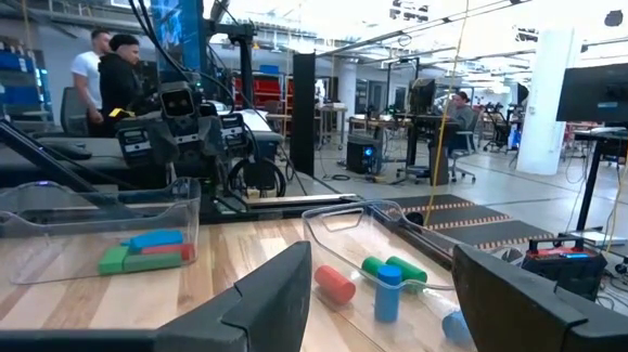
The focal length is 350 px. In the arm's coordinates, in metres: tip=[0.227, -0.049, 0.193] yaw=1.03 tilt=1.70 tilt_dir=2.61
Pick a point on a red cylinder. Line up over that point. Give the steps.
Red cylinder: pixel (336, 285)
Spot straight below the gripper: below the image
Offset right in the image ≈ -0.027 m
Offset up in the image ≈ 0.323 m
Image right, in the arm's axes = (cos(yaw), sin(yaw)) = (cos(1.03), sin(1.03)) = (0.515, 0.857)
Image up, in the arm's axes = (-sin(yaw), cos(yaw)) = (-0.857, 0.515)
Move = offset right × image right + offset up × image up = -0.027 × (0.515, 0.857) + 0.323 × (-0.857, 0.515) = (-0.291, 0.143) m
Target = tip + move = (0.227, -0.049) + (-0.291, 0.143) = (-0.064, 0.094) m
Distance to move = √((-0.291)² + 0.143²) = 0.324 m
Already lined up (within 0.02 m)? 0.324 ≥ 0.02, so no
